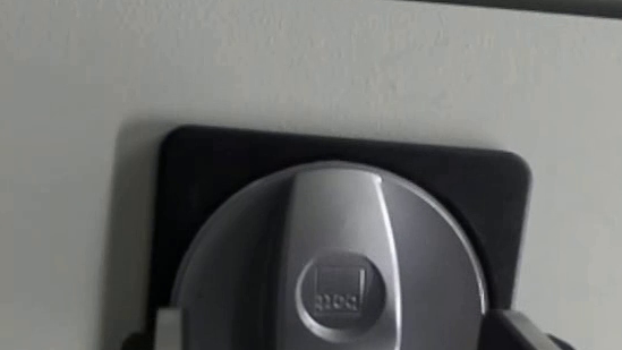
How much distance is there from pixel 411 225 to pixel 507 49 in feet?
0.157

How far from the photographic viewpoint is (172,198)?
17.5cm

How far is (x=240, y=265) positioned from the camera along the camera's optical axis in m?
0.176

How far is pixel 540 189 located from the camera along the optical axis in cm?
19.8

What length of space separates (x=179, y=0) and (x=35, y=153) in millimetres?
48

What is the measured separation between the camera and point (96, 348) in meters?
0.177

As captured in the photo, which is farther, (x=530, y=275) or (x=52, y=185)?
(x=530, y=275)

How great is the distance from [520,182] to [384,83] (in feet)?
0.128

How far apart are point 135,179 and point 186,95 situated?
0.023 metres

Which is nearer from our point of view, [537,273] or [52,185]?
[52,185]

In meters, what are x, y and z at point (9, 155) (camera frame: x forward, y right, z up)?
(0.173, -0.070, 0.005)

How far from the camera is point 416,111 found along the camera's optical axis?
19.1cm

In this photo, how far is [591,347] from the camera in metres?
0.201

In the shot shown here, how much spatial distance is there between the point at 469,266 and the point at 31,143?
4.17 inches

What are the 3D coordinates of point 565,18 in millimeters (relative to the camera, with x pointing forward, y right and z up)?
(198, 58, 36)

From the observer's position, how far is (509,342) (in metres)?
0.156

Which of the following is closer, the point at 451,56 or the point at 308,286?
the point at 308,286

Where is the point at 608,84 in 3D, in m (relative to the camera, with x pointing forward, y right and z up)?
(0.200, 0.069, 0.021)

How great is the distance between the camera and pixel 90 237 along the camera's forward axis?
0.580 feet

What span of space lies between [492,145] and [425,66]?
25 mm

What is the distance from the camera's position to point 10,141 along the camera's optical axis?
17.3 cm
